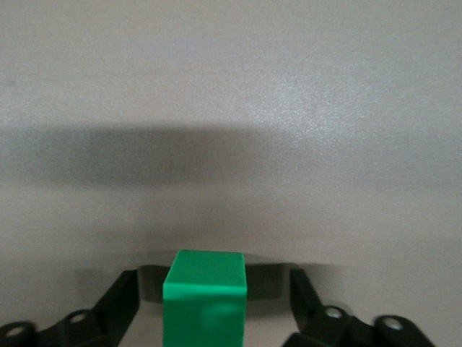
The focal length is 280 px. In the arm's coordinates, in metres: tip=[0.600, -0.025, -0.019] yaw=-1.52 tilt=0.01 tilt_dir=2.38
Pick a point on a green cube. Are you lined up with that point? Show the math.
Green cube: at (206, 282)
Going straight down, the gripper lands at: (214, 276)
Offset right in the picture ≈ 0.000 m
Offset up in the picture ≈ 0.021 m, ignoring height (the point only appears below the landing spot because of the viewpoint)
Picture right, in the arm's axes = (cos(yaw), sin(yaw)) = (cos(-1.52), sin(-1.52)) = (0.051, -0.999)
Picture up, in the arm's axes = (-sin(yaw), cos(yaw)) = (0.999, 0.051)
Move = offset right * picture right + offset up * picture up = 0.000 * (0.051, -0.999) + 0.021 * (0.999, 0.051) = (0.021, 0.001) m
New position = tip + move = (0.600, -0.025) + (0.021, 0.001) = (0.621, -0.024) m
Distance to move = sqrt(0.021^2 + 0.001^2) = 0.021 m
Lined up (within 0.02 m)? 0.021 >= 0.02, so no
